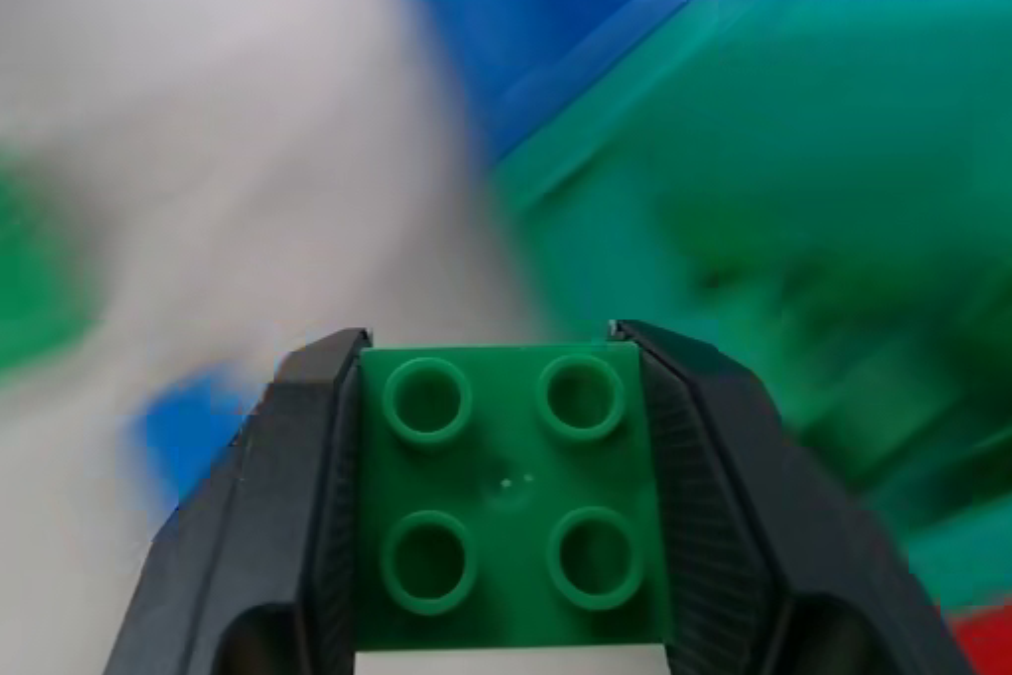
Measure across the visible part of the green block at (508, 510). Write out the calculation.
Actual size ≈ 2.9 cm
Edge pixels: (503, 349), (513, 645)
Size in the image = sqrt((513 - 503)^2 + (645 - 349)^2) = 296 px
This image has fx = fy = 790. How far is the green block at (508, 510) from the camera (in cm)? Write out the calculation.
Distance from the camera = focal length * actual size / size in the image = 790 * 2.9 / 296 = 7.7 cm
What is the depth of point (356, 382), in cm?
8.1
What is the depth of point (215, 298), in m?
0.20
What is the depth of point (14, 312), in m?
0.18
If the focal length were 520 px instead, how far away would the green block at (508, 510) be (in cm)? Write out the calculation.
Distance from the camera = focal length * actual size / size in the image = 520 * 2.9 / 296 = 5.1 cm
